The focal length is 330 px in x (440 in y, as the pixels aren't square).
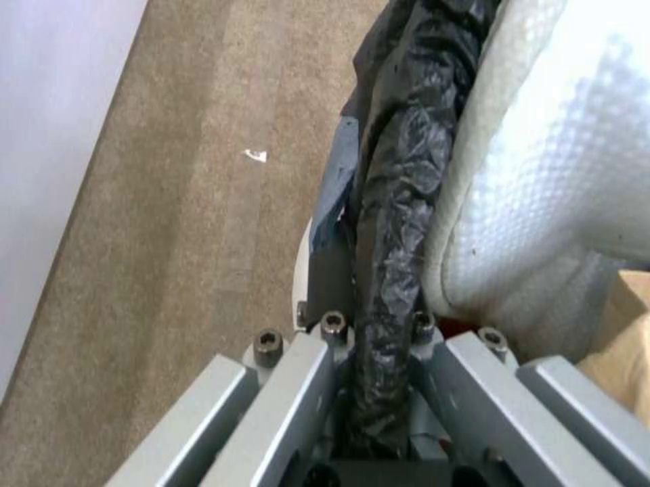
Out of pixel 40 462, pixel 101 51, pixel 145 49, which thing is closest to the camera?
pixel 40 462

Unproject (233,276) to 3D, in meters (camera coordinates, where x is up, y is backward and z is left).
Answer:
(-0.036, -0.475, 0.130)

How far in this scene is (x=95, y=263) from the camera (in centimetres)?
44.4

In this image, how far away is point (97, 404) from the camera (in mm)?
398

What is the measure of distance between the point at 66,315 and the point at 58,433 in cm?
10.5

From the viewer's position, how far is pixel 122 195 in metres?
0.479

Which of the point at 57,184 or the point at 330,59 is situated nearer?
the point at 57,184

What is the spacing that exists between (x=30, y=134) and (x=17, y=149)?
0.019 m

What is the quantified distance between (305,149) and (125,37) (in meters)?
0.314

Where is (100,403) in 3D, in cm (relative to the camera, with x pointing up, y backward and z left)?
(-14.5, -39.9, 27.1)

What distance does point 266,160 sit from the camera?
54.1cm

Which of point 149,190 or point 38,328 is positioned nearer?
point 38,328

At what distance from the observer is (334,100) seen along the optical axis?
1.974ft

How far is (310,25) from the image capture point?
646mm

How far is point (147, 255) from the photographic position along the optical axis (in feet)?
1.511

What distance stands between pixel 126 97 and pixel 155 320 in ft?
0.928

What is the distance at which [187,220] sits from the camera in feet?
1.595

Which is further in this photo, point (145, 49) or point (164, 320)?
point (145, 49)

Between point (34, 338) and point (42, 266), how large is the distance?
0.066 meters

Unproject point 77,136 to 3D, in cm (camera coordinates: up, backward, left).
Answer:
(10.7, -44.2, 33.0)

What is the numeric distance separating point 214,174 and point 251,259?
0.394 feet

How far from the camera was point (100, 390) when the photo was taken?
1.321 ft

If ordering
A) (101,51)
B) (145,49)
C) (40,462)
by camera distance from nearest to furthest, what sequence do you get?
1. (40,462)
2. (101,51)
3. (145,49)
